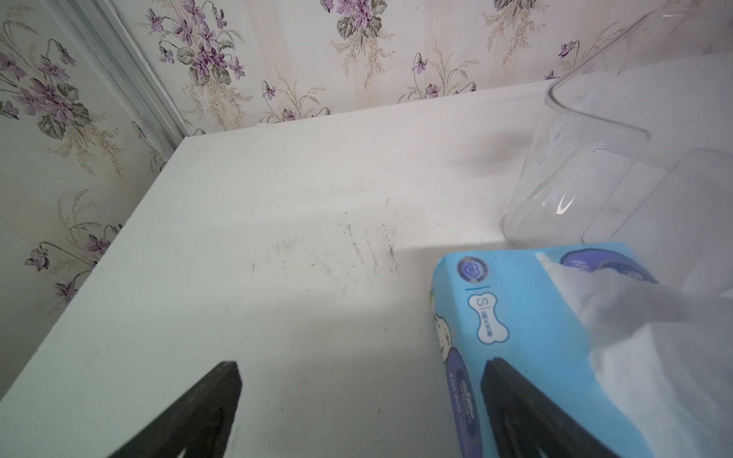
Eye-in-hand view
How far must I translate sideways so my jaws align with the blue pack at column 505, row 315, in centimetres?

right 6.5

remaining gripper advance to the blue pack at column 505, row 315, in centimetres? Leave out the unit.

2.4

